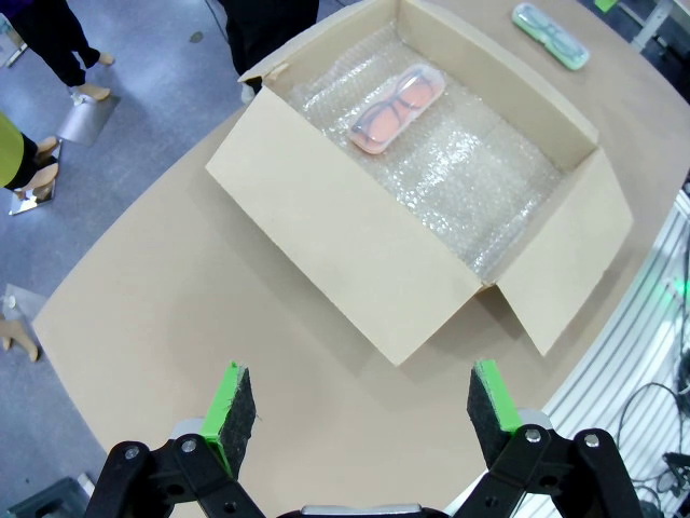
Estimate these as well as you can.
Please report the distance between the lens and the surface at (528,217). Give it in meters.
0.478 m.
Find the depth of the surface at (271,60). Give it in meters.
0.442 m.
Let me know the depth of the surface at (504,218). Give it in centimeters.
48.6 cm.
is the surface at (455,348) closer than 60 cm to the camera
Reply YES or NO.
YES.
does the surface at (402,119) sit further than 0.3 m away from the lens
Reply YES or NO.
YES.
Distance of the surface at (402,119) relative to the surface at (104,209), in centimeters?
151.2 cm.
